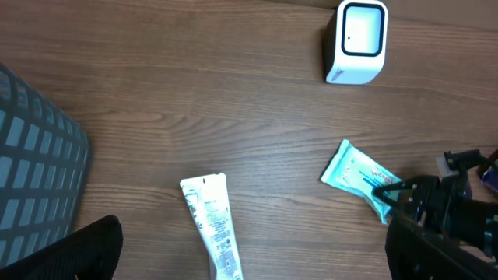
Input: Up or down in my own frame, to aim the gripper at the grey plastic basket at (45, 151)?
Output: To aim directly at the grey plastic basket at (45, 151), the end effector must shift, in its own frame, down.
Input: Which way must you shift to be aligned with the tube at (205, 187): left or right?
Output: To reach the tube at (205, 187), the hand has to go left.
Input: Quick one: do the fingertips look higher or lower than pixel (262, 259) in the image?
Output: In the image, the fingertips appear higher than pixel (262, 259).
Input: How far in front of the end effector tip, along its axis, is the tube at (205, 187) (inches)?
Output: The remaining forward travel before the fingers are even with the tube at (205, 187) is 9.6 in.
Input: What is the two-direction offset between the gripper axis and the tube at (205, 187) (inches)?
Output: The alignment correction needed for the tube at (205, 187) in the end effector's frame is 2.7 in to the left and 6.4 in down.
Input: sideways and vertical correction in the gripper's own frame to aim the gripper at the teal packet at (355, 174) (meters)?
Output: In the gripper's own frame, pointing the fingers straight at the teal packet at (355, 174) calls for a shift of 0.177 m to the right and 0.167 m down.
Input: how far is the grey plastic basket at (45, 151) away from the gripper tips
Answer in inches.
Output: From the fingertips, the distance to the grey plastic basket at (45, 151) comes to 10.9 in.
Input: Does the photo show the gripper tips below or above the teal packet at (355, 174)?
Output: The gripper tips appear below the teal packet at (355, 174) in the photo.
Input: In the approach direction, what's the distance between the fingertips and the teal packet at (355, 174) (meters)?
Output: In the pointing direction, the distance still to close between the jaws and the teal packet at (355, 174) is 0.287 m.
